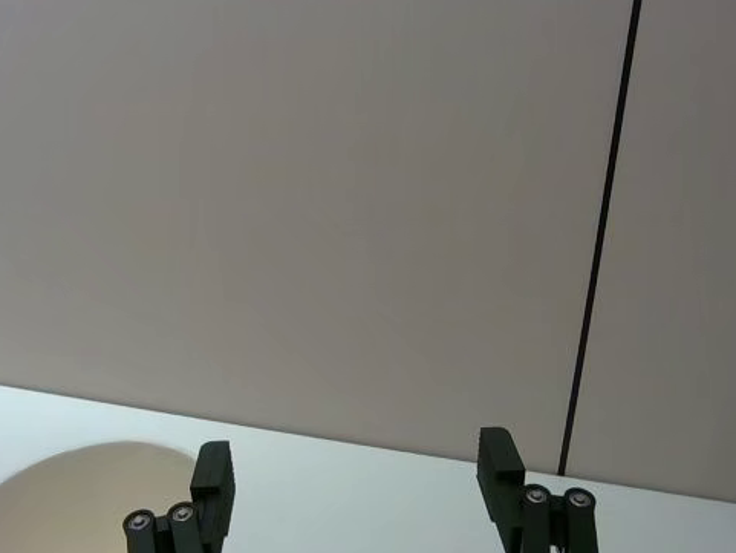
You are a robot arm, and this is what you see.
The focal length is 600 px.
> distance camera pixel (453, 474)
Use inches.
roughly 16.4 inches
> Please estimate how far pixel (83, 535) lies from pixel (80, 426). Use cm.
roughly 23.6 centimeters
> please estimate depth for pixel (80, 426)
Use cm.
roughly 45.4 centimeters
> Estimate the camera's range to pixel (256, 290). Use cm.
roughly 42.1 centimeters
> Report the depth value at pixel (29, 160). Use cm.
roughly 42.3 centimeters
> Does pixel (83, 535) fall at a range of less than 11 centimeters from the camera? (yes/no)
no
